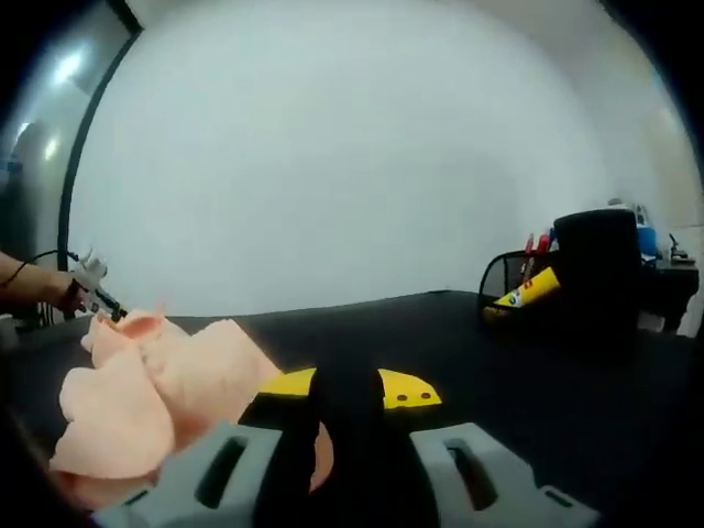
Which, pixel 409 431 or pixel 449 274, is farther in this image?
pixel 449 274

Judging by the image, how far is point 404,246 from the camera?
0.531 m

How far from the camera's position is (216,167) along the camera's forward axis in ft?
1.543

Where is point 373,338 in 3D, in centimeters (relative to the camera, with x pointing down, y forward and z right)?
(10.0, 30.2, 3.1)

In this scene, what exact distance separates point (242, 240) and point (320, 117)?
35.8 cm

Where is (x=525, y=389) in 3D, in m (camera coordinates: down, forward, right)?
(0.098, 0.122, 0.136)

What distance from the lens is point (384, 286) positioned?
1.733 ft

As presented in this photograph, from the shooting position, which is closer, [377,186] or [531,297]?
[531,297]

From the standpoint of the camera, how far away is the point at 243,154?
18.82 inches

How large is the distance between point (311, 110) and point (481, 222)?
53.5 cm

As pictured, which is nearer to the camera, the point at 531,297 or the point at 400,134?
the point at 531,297

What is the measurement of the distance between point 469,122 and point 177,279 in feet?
3.032

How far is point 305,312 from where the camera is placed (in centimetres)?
47.3

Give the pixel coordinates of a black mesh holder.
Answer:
(517, 288)

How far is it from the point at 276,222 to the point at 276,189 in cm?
7.7

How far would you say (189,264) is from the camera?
0.471m

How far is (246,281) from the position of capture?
19.39 inches

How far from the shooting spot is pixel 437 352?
0.756ft
